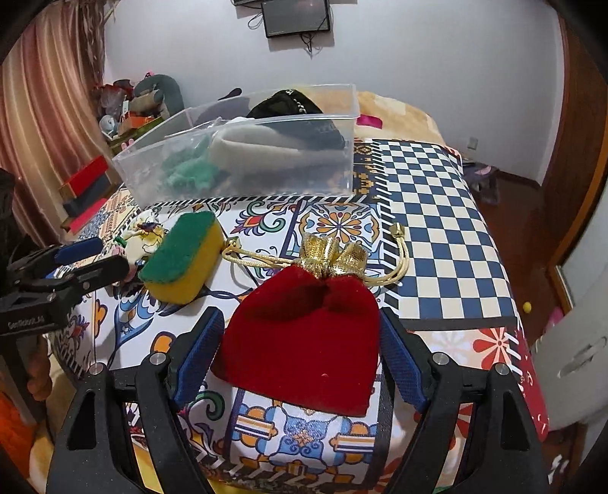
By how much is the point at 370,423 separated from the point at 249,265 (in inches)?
4.66

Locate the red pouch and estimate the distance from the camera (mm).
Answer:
(304, 342), 104 mm

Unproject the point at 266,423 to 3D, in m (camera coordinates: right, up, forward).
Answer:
(-0.014, -0.081, 0.088)

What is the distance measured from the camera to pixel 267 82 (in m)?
1.276

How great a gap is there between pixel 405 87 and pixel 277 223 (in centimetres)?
157.0

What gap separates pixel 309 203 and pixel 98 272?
171 mm

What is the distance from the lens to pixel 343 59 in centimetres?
108.2

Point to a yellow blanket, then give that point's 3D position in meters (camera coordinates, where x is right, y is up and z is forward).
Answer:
[395, 110], at (0.335, 0.482, 0.647)

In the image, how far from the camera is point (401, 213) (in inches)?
6.77

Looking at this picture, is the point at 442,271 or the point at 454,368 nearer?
the point at 454,368

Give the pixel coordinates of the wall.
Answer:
(405, 51)

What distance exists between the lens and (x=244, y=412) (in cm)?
9.2

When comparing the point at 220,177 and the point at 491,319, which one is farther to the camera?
the point at 220,177

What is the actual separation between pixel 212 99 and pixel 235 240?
1.756 meters

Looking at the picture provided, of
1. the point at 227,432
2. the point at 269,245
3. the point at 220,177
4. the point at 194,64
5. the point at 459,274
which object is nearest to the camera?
the point at 227,432

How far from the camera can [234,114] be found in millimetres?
289

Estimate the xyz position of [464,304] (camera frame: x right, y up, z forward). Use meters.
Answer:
(0.102, -0.032, 0.114)

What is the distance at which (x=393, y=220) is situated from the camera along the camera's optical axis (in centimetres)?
16.8

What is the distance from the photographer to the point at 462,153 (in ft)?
3.978

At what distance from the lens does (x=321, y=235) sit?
168mm
